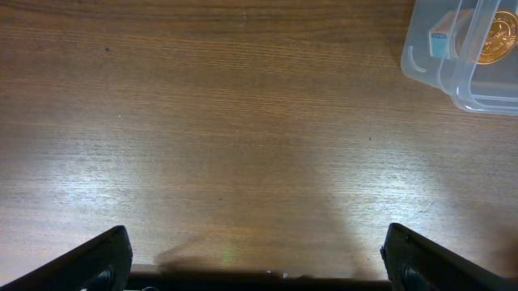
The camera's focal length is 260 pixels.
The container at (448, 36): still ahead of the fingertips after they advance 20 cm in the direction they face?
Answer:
No
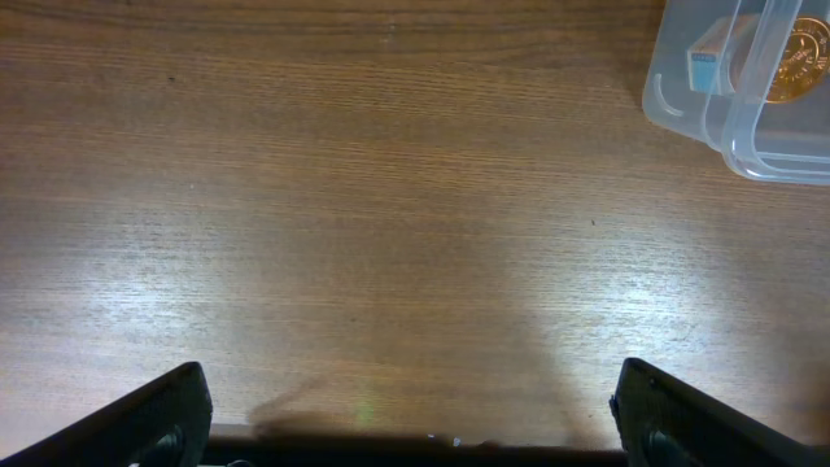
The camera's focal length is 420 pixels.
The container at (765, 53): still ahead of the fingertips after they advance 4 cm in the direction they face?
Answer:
Yes
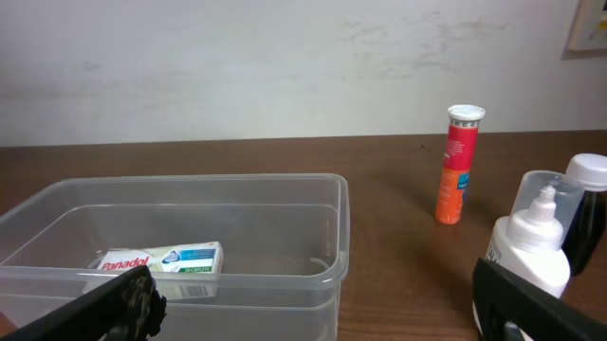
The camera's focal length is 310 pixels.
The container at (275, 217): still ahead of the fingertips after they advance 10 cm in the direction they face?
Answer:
Yes
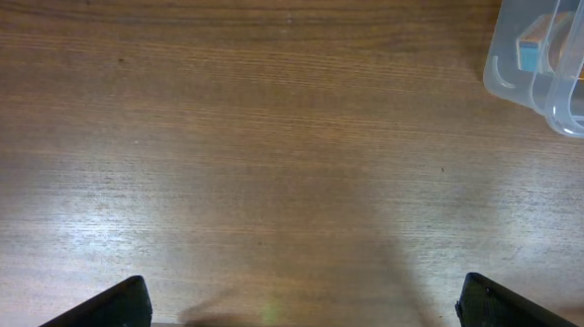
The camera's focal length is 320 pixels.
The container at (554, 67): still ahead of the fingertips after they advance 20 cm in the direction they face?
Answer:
No
